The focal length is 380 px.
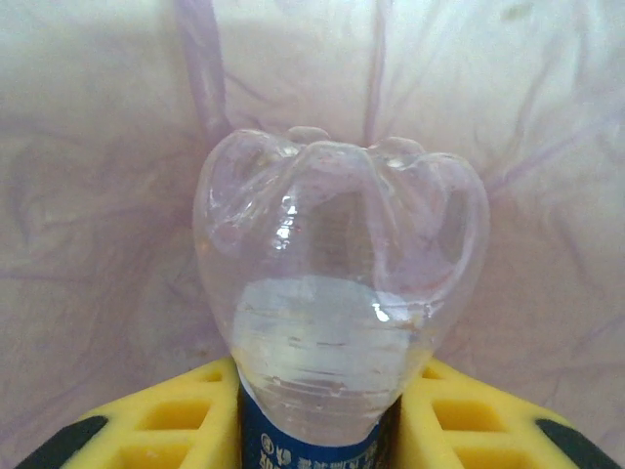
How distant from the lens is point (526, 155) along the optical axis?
15.0 cm

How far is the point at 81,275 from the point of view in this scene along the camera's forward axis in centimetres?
20.6

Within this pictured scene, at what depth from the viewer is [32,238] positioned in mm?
164

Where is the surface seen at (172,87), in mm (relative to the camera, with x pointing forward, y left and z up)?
(161, 59, 62)

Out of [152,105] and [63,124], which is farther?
[152,105]

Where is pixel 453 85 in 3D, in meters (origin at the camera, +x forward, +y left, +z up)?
(0.152, -0.056, 0.059)

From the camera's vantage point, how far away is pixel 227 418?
6.9 centimetres

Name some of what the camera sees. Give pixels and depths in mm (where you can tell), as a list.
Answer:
- blue-labelled clear bottle [337,284]
- pink liner [507,117]: 146 mm

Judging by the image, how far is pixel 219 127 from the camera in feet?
0.653

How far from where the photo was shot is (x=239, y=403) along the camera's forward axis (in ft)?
0.256

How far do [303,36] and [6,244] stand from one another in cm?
14.5

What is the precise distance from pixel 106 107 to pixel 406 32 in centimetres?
12.1

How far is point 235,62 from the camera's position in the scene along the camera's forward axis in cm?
15.9

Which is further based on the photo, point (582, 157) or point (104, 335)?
point (104, 335)

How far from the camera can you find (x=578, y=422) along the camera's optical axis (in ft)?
0.523

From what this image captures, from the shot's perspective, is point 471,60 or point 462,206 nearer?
point 471,60

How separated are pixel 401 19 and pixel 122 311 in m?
0.244

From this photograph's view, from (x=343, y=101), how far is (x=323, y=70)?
0.068ft
